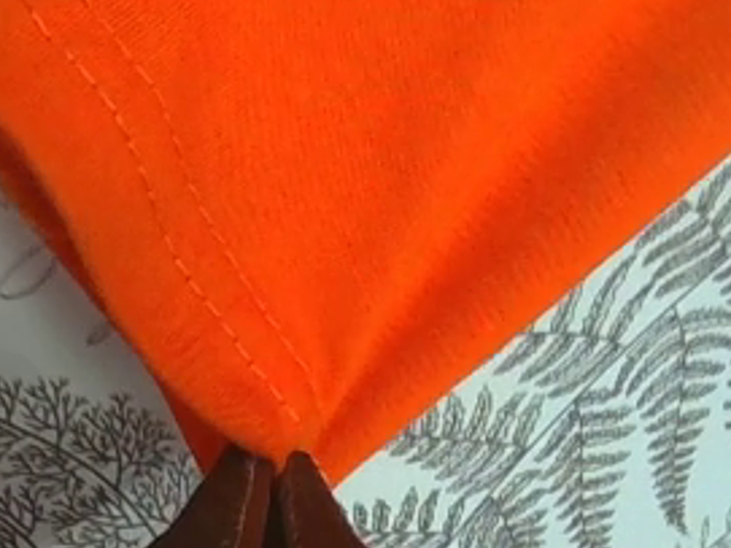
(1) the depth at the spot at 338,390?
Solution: 6.3 inches.
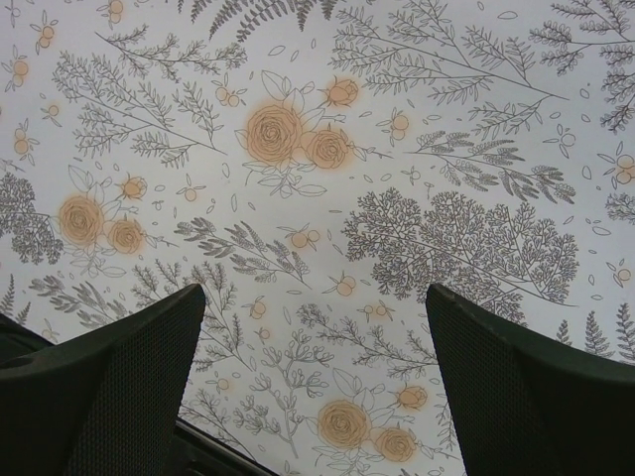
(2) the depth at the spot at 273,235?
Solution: 11.2 inches.
